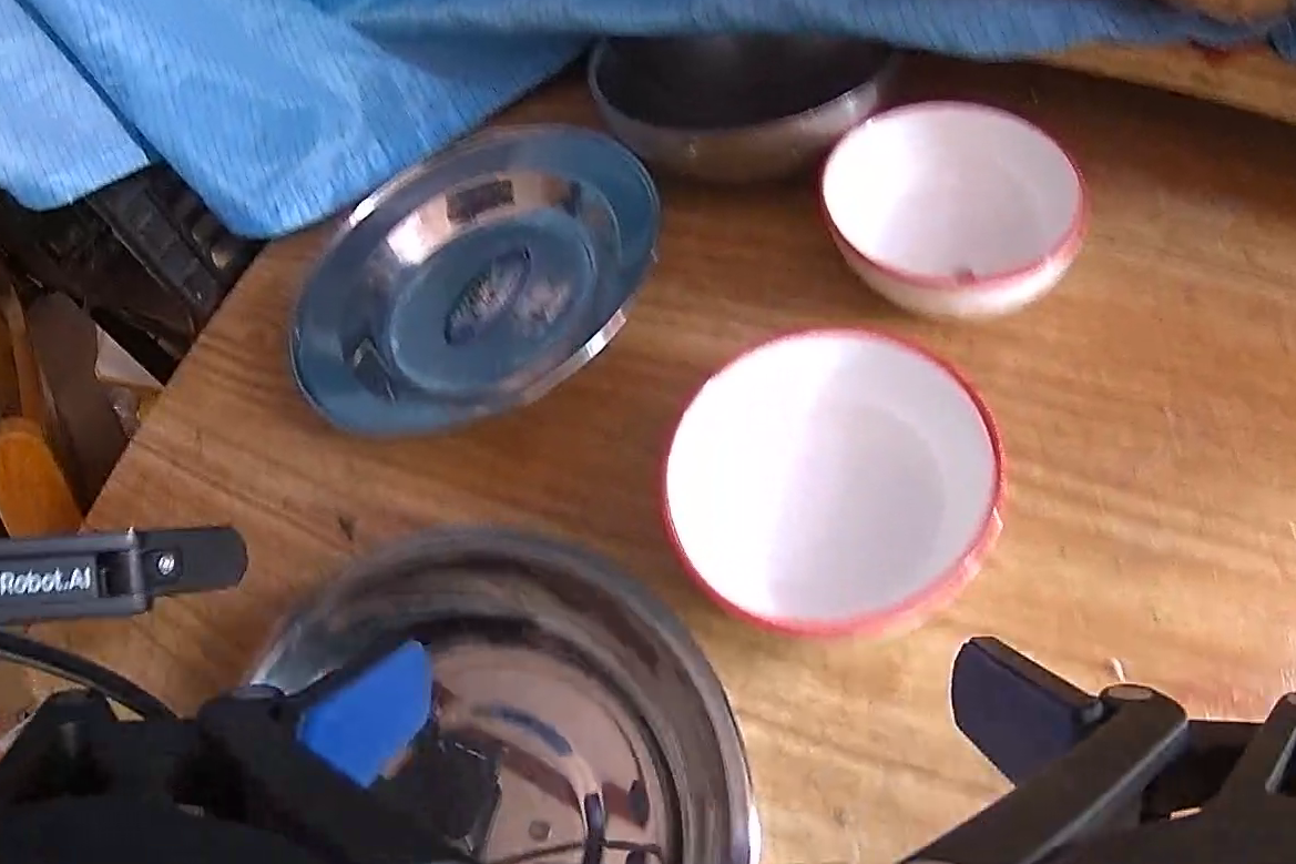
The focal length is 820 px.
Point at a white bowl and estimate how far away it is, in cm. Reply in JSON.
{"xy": [836, 473], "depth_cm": 22.7}
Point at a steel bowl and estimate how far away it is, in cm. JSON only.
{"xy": [707, 108], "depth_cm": 32.1}
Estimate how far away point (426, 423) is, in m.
0.26
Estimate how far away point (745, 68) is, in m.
0.32
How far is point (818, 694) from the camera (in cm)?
21.3
